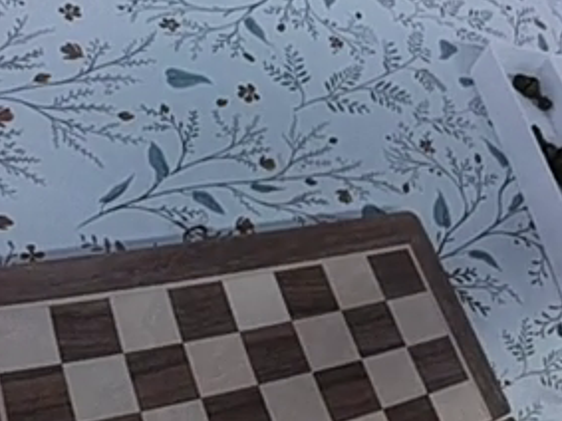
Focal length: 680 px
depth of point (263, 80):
482 mm.
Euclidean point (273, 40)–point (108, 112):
154 mm.
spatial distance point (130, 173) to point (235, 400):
155 mm.
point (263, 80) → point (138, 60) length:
91 mm.
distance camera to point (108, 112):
420 mm.
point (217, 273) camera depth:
356 mm.
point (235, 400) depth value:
321 mm.
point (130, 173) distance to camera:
401 mm.
